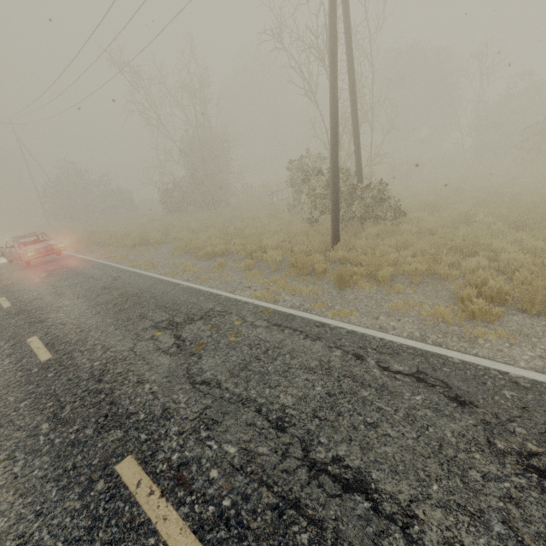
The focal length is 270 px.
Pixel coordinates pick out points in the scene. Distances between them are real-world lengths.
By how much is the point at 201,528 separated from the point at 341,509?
1.21 m

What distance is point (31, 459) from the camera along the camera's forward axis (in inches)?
128

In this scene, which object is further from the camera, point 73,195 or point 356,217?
point 73,195

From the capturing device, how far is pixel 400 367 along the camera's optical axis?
3.79 meters

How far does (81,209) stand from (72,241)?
17665 mm

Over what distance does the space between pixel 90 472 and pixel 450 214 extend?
12549 mm

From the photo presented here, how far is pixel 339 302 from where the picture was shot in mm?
6086

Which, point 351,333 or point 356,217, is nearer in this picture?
point 351,333

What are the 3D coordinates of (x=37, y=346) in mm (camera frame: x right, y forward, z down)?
(-4954, 5754, 1555)

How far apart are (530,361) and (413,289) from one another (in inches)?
95.9

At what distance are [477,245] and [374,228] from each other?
3705 millimetres

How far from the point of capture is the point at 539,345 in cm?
404

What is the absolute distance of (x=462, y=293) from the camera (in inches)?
223

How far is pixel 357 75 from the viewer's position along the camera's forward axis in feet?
49.6

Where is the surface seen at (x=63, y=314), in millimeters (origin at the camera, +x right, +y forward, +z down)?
(-5517, 7191, 1090)

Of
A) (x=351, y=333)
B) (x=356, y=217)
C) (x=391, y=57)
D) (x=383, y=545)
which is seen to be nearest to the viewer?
(x=383, y=545)

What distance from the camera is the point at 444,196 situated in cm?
1363

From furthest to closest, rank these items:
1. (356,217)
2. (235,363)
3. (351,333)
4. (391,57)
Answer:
(391,57)
(356,217)
(351,333)
(235,363)

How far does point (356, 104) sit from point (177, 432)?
10993mm

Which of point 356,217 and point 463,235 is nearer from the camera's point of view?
point 463,235

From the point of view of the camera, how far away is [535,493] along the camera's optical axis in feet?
7.35

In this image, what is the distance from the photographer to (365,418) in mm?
3100

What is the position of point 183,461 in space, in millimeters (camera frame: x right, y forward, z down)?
(-955, 2926, 2016)
